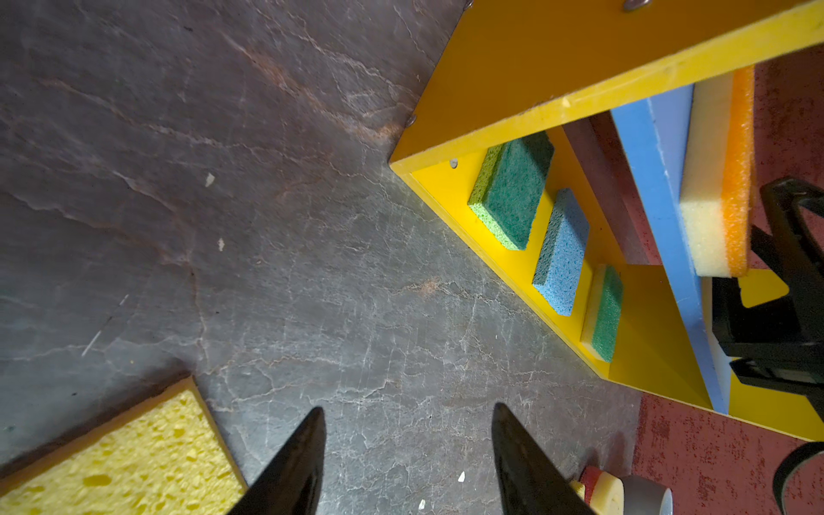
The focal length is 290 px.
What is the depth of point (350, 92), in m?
0.186
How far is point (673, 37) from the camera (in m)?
0.091
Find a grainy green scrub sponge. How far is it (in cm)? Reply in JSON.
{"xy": [507, 190], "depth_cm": 24.5}
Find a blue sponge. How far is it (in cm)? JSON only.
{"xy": [556, 280], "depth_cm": 31.8}
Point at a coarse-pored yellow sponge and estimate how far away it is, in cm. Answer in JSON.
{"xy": [152, 464], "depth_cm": 11.7}
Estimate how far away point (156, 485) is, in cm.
11.8
